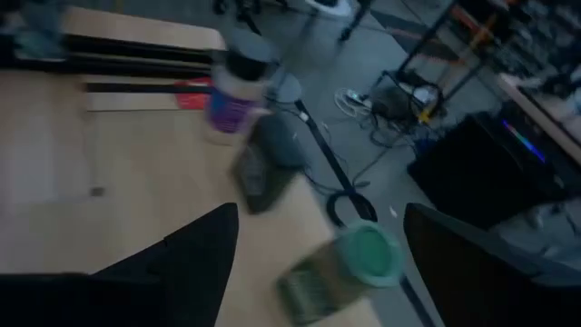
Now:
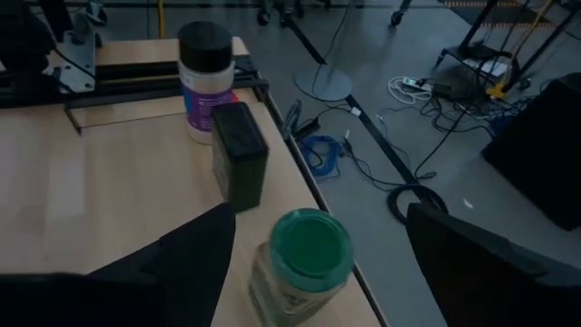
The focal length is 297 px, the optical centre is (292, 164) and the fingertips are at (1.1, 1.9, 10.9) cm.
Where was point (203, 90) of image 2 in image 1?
[237, 95]
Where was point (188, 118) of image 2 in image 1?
[208, 118]
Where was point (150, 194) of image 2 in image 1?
[169, 190]
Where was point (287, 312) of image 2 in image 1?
[335, 306]
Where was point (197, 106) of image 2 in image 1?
[225, 109]
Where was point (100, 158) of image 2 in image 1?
[112, 147]
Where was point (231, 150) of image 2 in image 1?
[281, 160]
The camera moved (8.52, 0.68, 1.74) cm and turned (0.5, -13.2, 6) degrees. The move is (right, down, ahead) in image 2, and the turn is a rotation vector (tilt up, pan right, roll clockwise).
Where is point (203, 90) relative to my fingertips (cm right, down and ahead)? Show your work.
Same point in image 1: (237, 95)
Lens distortion: small
Corrected for the turn = (237, 95) rotated by (-0.5, 13.2, -6) degrees = (299, 101)
Parallax in x = 299 - 203 = 96 px
Pixels from centre = 299 - 292 = 7 px
Depth = (focal length × move right - pixels from centre × move ahead) / parallax = (297 × 8.52 - 7 × 1.74) / 96 = (2530.44 - 12.18) / 96 = 2518.26 / 96 = 26.2 cm
Right of the camera = (x - centre x) × depth / focal length = (203 - 292) × 26.2 / 297 = -7.9 cm
Down from the camera = (y - centre y) × depth / focal length = (90 - 164) × 26.2 / 297 = -6.5 cm
From the fingertips = (right, down, depth) - fingertips = (-7.9, -6.5, 26.2) - (1.1, 1.9, 10.9) = (-9.0, -8.4, 15.3) cm
Would closing now pinch that exact spot? no
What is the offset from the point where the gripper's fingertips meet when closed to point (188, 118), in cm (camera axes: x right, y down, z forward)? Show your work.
Same point in image 1: (208, 118)
Lens distortion: small
Corrected for the turn = (208, 118) rotated by (-0.5, 13.2, -6) degrees = (275, 128)
Parallax in x = 275 - 188 = 87 px
Pixels from centre = 275 - 292 = -17 px
Depth = (focal length × move right - pixels from centre × move ahead) / parallax = (297 × 8.52 - (-17) × 1.74) / 87 = (2530.44 - (-29.58)) / 87 = 2560.02 / 87 = 29.4 cm
Right of the camera = (x - centre x) × depth / focal length = (188 - 292) × 29.4 / 297 = -10.3 cm
Down from the camera = (y - centre y) × depth / focal length = (118 - 164) × 29.4 / 297 = -4.6 cm
From the fingertips = (right, down, depth) - fingertips = (-10.3, -4.6, 29.4) - (1.1, 1.9, 10.9) = (-11.4, -6.5, 18.5) cm
Would closing now pinch that exact spot? no
